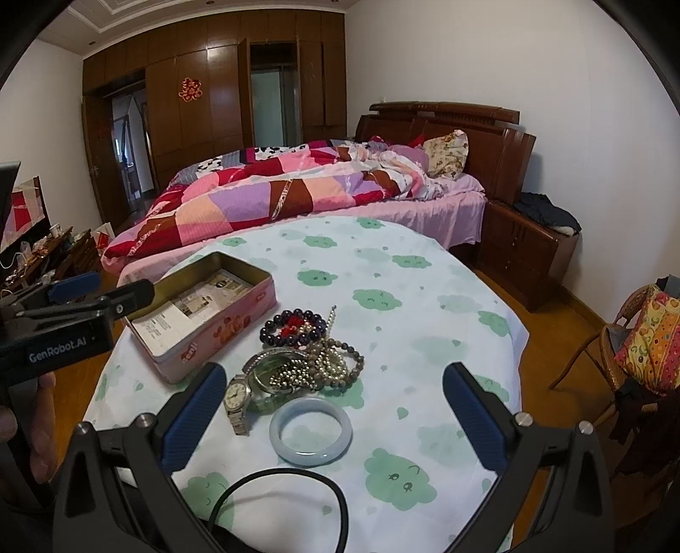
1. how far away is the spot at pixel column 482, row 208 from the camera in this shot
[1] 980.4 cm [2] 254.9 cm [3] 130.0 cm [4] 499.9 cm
3
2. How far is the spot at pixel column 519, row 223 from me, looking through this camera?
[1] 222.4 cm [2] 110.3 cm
2
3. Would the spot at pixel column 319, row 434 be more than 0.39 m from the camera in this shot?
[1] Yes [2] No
2
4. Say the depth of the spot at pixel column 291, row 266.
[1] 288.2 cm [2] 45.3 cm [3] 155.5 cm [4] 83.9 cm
2
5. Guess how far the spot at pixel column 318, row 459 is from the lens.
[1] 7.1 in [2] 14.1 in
1
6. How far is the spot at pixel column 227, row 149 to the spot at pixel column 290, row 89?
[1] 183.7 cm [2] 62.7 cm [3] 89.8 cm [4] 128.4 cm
4
